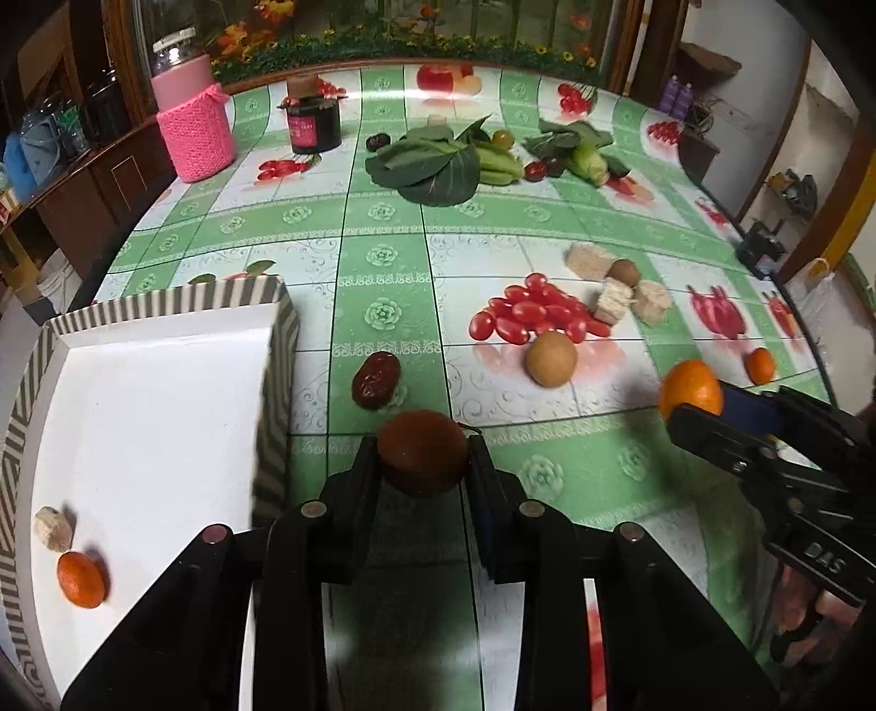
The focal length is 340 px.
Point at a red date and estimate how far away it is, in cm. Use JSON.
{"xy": [375, 380], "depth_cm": 15.1}
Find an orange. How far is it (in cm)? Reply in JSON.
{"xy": [691, 388], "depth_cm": 10.7}
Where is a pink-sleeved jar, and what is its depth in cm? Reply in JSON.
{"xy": [193, 123], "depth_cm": 22.1}
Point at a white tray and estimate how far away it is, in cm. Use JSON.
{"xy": [165, 350], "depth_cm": 16.3}
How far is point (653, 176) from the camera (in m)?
0.35
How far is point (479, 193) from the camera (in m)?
0.26
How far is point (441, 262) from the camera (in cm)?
21.0
